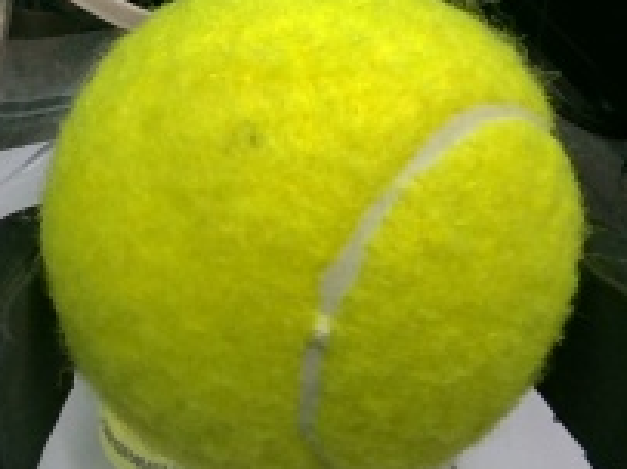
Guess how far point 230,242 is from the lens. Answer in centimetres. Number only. 5
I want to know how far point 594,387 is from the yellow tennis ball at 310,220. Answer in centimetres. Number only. 5
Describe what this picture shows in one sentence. A close-up of a tennis ball with a curved seam fills most of the view, with dark and white areas behind it.
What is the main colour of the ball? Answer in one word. Yellow
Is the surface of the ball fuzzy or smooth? The ball's surface is fuzzy.
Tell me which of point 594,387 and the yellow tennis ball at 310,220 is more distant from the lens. point 594,387
